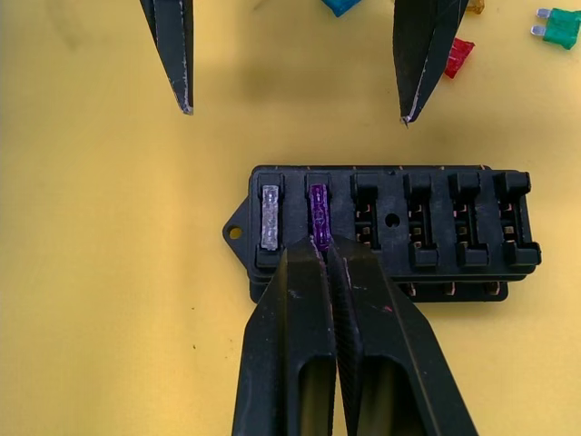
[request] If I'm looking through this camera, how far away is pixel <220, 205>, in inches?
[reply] 5.3in.
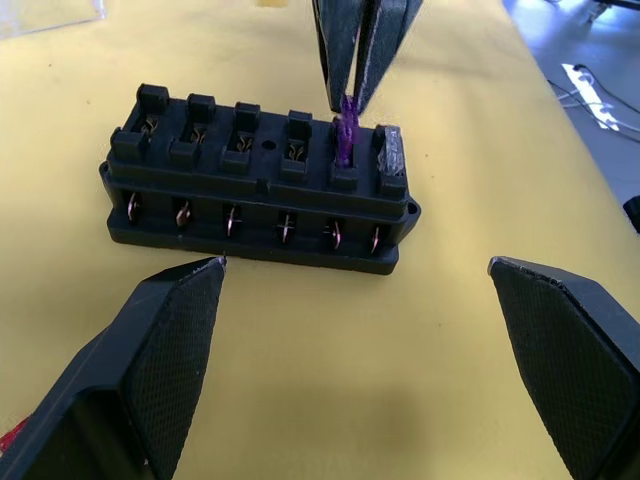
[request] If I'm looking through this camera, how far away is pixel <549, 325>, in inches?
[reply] 3.0in.
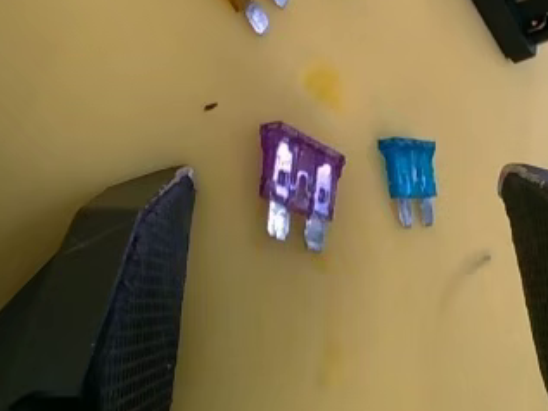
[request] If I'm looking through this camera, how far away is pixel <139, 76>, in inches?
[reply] 3.9in.
